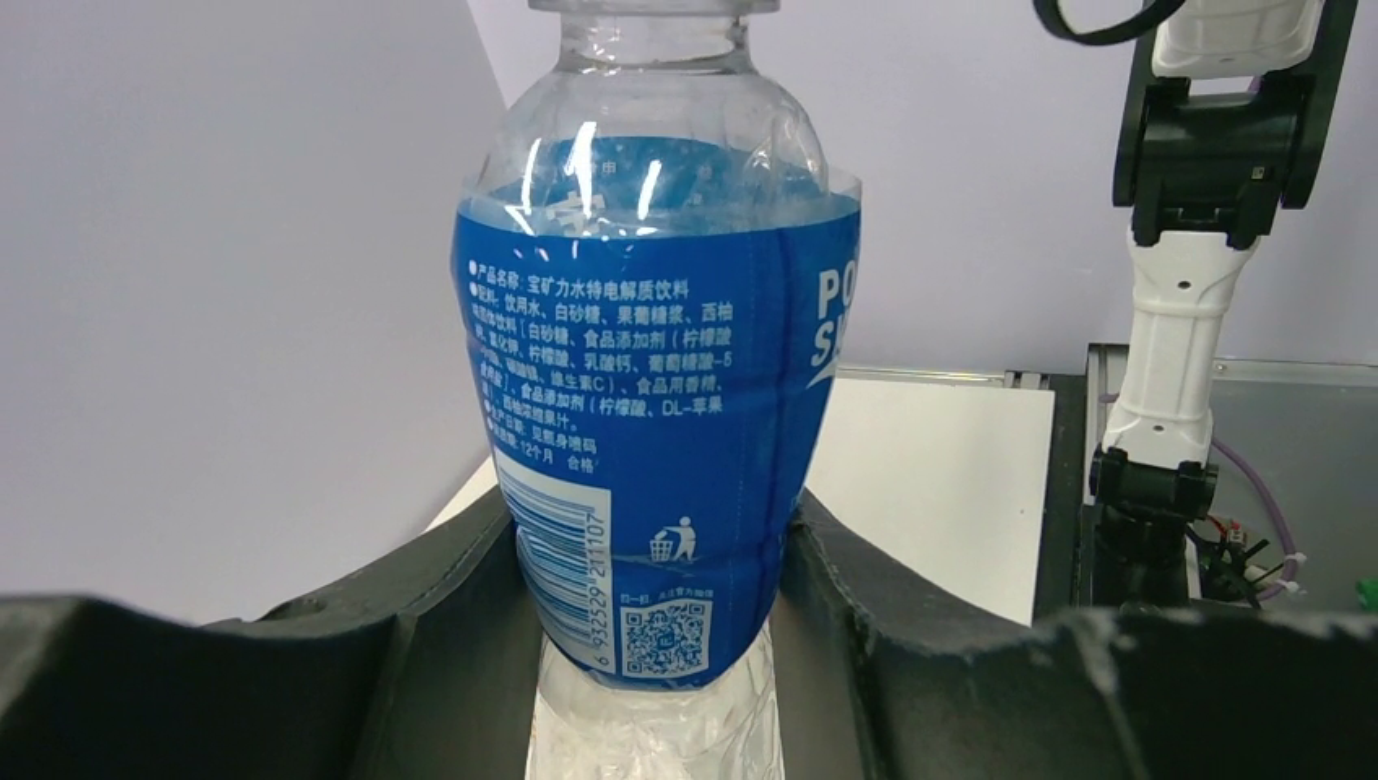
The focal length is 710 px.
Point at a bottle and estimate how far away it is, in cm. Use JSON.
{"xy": [657, 231], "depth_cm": 7.8}
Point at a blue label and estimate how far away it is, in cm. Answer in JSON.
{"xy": [652, 342], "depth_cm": 8.2}
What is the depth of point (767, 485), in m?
0.097
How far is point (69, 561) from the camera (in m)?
0.573
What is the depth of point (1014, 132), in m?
0.732
